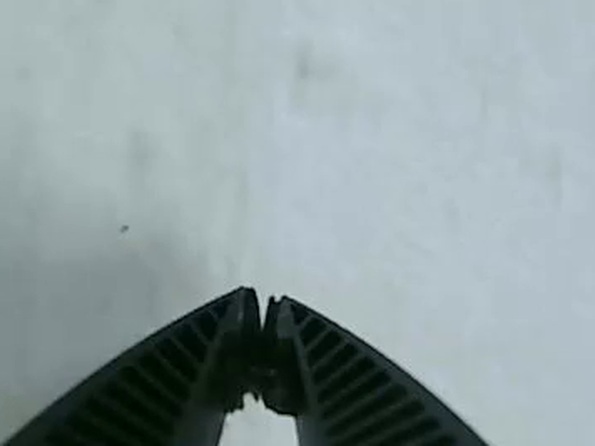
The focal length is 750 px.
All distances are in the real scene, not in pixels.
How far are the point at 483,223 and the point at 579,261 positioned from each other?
0.031 meters

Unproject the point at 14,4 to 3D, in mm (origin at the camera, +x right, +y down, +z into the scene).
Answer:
(-52, -40, 136)

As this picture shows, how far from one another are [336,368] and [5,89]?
0.257 ft

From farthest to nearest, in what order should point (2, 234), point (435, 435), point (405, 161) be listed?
point (405, 161) → point (2, 234) → point (435, 435)

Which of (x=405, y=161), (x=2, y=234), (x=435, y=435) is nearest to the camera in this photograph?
(x=435, y=435)

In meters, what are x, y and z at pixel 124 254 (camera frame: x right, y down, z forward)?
(-0.033, 0.006, 0.145)

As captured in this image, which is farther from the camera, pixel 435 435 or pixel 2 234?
pixel 2 234

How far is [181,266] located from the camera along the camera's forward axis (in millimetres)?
150

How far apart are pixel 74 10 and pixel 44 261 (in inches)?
1.86

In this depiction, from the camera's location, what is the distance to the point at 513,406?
0.185m

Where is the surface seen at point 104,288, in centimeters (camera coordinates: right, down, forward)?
(-3.7, 1.2, 14.4)

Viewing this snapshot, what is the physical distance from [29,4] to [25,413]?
75 mm

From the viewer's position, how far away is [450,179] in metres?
0.178

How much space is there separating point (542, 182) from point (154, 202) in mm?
99

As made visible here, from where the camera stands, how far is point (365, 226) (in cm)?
16.8

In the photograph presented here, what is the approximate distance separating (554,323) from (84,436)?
0.430 feet

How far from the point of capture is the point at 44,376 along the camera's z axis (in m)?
0.139

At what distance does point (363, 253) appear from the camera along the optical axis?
168mm

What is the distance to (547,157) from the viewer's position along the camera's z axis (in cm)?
19.0

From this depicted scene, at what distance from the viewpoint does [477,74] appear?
0.595 feet

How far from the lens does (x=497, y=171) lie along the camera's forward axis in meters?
0.184

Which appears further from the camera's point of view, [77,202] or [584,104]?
[584,104]

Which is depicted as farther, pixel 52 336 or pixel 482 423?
pixel 482 423
